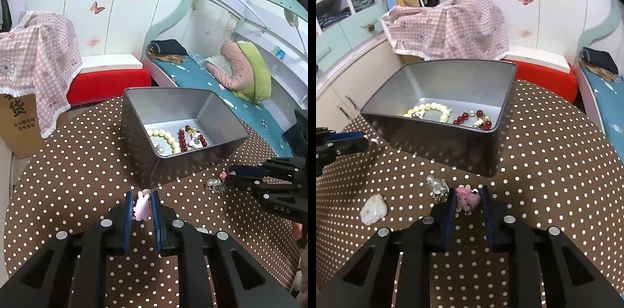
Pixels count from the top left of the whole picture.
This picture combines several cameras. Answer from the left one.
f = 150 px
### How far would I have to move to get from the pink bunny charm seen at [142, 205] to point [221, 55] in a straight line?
1694 mm.

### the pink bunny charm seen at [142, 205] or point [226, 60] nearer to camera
The pink bunny charm seen at [142, 205].

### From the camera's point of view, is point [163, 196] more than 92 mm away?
Yes.

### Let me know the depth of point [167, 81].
1045 mm.

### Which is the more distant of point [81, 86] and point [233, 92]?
Point [233, 92].

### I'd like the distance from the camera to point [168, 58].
1126 mm.

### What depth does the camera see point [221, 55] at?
1177 mm.

